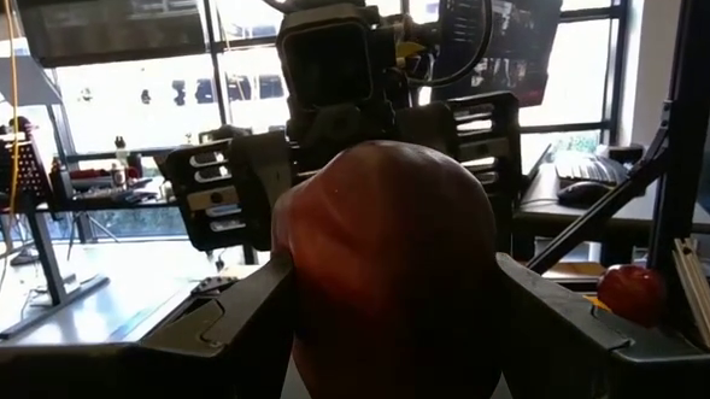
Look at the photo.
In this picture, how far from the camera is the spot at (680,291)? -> approx. 0.52 m
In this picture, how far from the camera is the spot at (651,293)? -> approx. 0.48 m
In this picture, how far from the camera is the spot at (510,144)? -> approx. 0.20 m
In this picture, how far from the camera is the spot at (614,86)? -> approx. 2.99 m
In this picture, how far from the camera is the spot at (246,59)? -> approx. 3.33 m
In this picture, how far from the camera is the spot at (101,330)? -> approx. 2.31 m
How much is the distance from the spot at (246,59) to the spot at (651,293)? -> approx. 3.40 m
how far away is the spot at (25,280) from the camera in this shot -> approx. 3.00 m
